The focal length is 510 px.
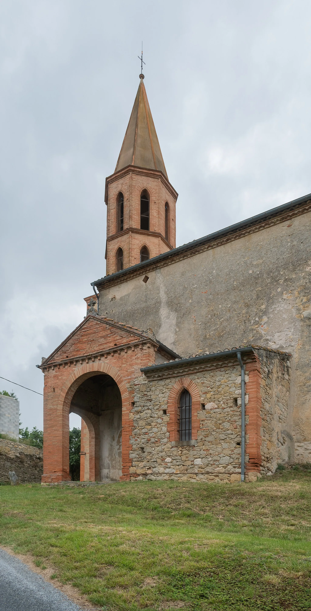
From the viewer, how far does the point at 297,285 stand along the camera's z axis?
16391 mm

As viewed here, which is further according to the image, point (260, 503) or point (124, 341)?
point (124, 341)

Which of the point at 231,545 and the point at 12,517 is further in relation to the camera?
the point at 12,517

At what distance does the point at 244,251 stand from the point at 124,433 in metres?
7.65

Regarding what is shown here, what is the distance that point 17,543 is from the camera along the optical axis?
8328 mm

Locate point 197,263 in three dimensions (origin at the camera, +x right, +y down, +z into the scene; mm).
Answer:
(1651, -1621, 20031)

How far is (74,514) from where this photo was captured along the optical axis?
35.4ft

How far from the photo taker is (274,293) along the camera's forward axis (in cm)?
1691

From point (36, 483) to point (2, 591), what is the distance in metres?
16.7

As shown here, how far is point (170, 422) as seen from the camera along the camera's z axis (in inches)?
587

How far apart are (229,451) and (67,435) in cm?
693

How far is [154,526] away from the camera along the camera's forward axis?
946 cm

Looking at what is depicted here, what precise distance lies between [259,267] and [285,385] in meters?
4.46

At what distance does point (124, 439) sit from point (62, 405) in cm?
325

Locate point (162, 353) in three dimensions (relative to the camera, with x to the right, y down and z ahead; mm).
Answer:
(244, 1630, 17344)

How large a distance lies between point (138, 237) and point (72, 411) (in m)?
11.4

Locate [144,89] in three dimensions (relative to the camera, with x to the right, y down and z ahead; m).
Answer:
(-0.70, -14.17, 33.69)

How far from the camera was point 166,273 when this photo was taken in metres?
21.2

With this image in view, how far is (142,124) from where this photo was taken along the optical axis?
3159cm

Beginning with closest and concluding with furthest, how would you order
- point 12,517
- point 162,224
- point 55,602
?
point 55,602
point 12,517
point 162,224

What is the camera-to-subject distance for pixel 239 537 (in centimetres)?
815

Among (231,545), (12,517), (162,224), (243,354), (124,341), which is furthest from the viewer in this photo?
(162,224)

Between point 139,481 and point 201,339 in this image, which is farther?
point 201,339
